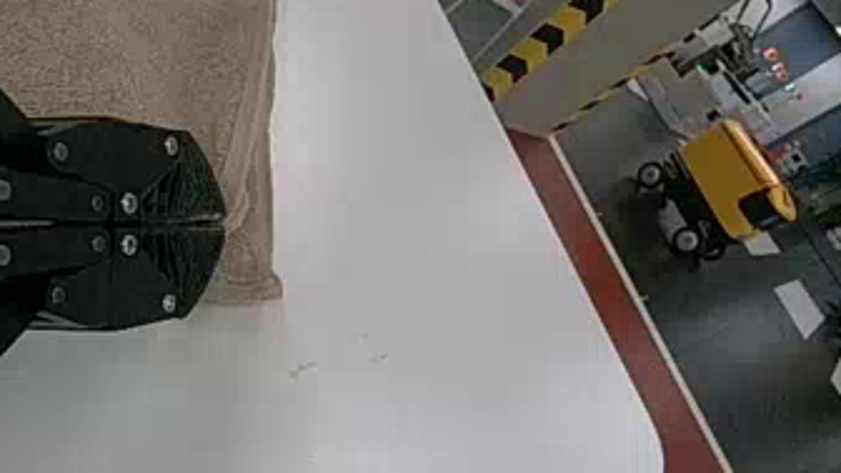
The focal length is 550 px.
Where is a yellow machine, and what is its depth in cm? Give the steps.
Pixel: (727, 198)
Edge pixels: (691, 144), (741, 239)
Span in pixels = √((741 − 691)² + (239 − 144)²) = 107 px
True span ≈ 71.2 cm
Distance from the camera = focal length × true span / span in pixels = 550 × 71.2 / 107 = 366.0 cm
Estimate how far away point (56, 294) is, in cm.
13.5
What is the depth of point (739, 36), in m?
9.496
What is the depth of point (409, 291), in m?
0.324
